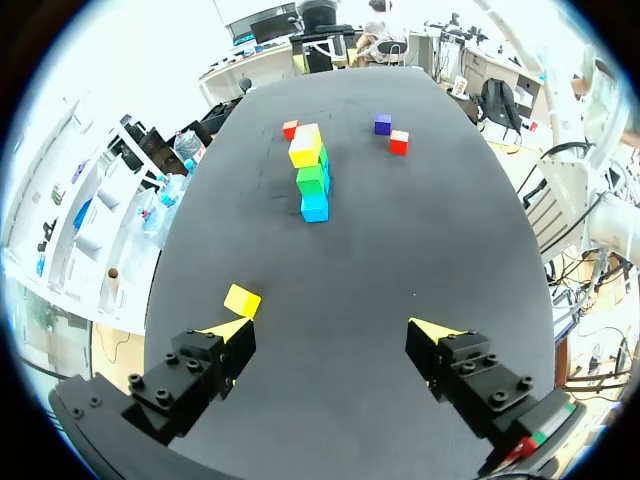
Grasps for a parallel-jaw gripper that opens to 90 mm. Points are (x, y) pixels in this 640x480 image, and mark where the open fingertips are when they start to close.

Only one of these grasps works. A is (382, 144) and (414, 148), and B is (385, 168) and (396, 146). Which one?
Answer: A

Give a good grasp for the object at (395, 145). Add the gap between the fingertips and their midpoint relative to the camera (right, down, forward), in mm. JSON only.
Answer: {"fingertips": [[385, 143], [412, 149]], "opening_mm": 51, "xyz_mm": [122, -172, 328]}

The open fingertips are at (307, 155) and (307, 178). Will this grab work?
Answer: No

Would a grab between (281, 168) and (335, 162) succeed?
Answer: Yes

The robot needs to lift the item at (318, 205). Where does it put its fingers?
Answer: [[288, 168], [327, 162]]

